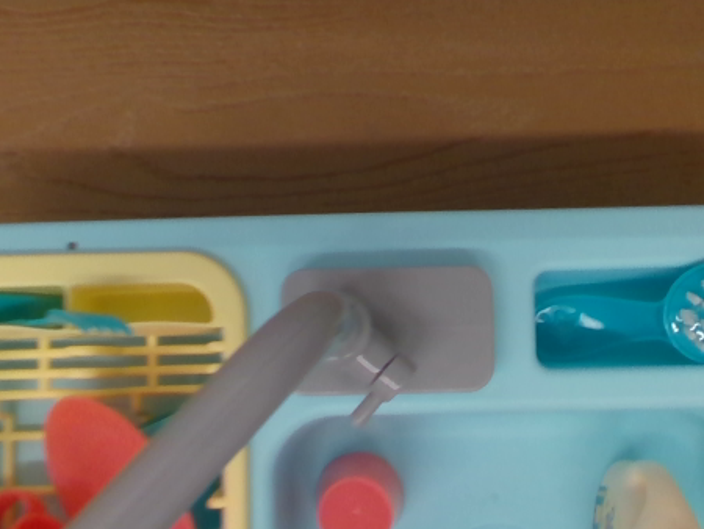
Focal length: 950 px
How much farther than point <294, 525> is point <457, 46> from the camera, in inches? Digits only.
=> 3.0
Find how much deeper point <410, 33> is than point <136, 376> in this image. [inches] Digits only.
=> 3.0
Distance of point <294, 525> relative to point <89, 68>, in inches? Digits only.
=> 10.1
